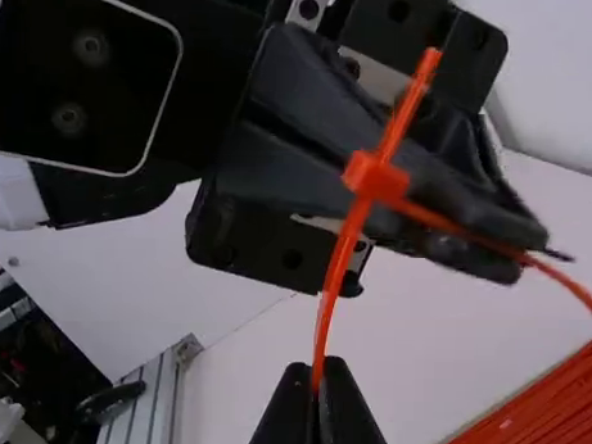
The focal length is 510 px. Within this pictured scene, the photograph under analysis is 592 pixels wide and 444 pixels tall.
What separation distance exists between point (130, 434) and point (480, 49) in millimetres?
711

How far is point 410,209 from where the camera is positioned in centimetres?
7.8

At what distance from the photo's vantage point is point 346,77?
0.360ft

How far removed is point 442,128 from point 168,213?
0.682m

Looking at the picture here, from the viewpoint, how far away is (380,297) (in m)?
0.696

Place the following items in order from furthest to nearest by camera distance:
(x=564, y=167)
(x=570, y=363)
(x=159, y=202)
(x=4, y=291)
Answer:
1. (x=4, y=291)
2. (x=564, y=167)
3. (x=570, y=363)
4. (x=159, y=202)

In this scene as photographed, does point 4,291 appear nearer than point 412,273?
No

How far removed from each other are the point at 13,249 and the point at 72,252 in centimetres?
8.3

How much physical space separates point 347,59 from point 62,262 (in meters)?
0.755

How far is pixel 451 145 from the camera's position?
128 mm

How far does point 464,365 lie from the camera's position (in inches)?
20.42

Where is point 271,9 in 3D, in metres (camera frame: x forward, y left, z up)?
(0.145, 0.007, 0.062)

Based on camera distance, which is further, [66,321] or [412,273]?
[66,321]

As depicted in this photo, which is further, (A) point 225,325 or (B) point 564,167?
(A) point 225,325

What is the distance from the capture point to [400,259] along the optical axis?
745 millimetres

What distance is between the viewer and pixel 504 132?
0.841 meters

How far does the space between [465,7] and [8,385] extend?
1725 millimetres

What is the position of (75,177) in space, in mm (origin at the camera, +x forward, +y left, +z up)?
(213, 92, 19)

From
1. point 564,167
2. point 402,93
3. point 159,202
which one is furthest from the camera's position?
point 564,167

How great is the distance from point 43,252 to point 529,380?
67.7 centimetres

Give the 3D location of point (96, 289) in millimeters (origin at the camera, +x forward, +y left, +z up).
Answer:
(798, 309, -104)

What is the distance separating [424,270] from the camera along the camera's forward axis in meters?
0.690

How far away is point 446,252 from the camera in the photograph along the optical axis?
7.6cm
